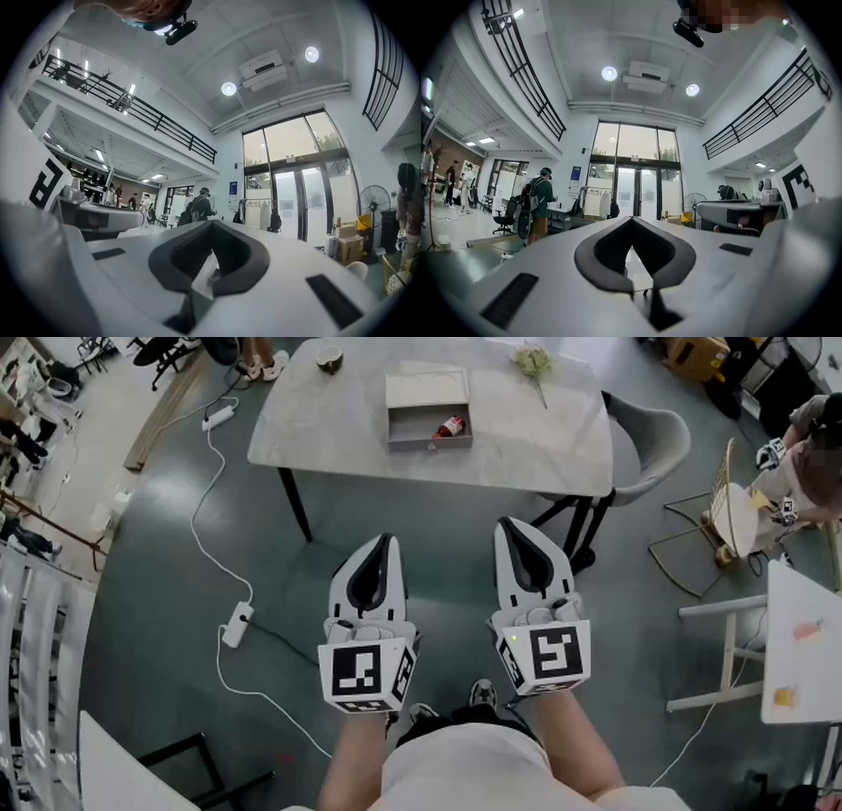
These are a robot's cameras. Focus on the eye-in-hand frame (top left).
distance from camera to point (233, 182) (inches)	135.8
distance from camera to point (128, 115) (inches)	79.1
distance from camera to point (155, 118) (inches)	101.9
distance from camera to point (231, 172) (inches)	143.7
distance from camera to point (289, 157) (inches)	107.0
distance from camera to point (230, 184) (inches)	137.9
